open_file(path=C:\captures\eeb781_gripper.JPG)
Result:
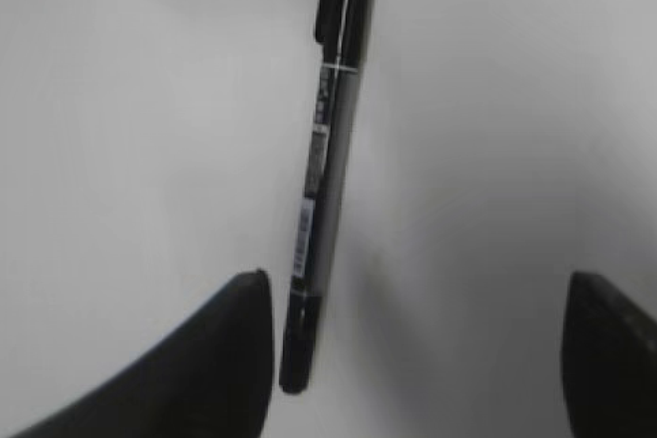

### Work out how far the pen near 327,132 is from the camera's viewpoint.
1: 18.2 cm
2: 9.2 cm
1

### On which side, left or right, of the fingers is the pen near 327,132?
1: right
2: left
2

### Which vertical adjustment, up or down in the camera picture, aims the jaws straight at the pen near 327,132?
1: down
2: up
2

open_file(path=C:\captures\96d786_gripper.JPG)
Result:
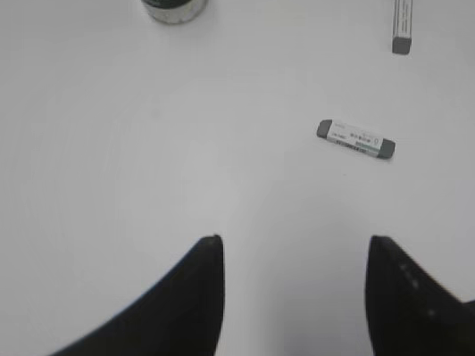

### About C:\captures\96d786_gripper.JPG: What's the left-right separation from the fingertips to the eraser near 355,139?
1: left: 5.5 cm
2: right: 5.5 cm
2

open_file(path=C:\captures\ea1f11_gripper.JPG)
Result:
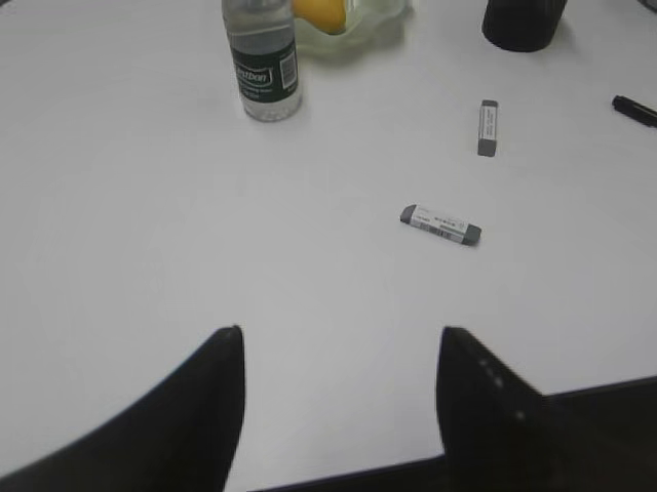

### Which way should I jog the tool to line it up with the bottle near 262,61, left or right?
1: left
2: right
1

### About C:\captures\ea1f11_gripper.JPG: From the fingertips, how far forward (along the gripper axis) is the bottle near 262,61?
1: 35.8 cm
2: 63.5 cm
1

